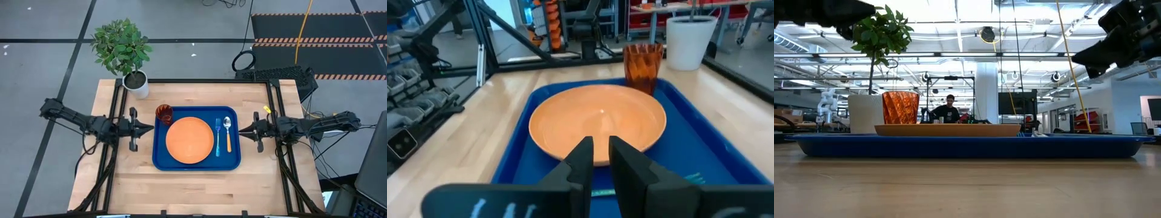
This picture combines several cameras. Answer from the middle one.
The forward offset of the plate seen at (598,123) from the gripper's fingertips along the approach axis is 0.258 meters.
